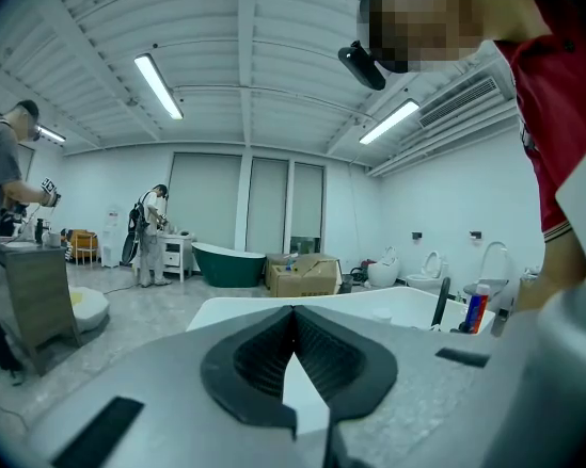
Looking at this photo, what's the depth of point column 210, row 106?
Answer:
Point column 210, row 106 sits 2.15m from the camera.
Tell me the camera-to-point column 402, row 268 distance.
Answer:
From the viewpoint of this photo, point column 402, row 268 is 3.39m away.
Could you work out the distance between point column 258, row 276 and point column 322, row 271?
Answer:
Going straight from point column 258, row 276 to point column 322, row 271 covers 1.42m.
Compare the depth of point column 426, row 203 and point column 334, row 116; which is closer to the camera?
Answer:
Of point column 334, row 116 and point column 426, row 203, the one nearer the lens is point column 334, row 116.
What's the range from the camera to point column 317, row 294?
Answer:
In camera coordinates, point column 317, row 294 has a depth of 2.02m.
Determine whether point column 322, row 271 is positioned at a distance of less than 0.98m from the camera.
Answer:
No.
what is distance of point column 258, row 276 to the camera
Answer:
Seen from the camera, point column 258, row 276 lies at a depth of 2.95m.
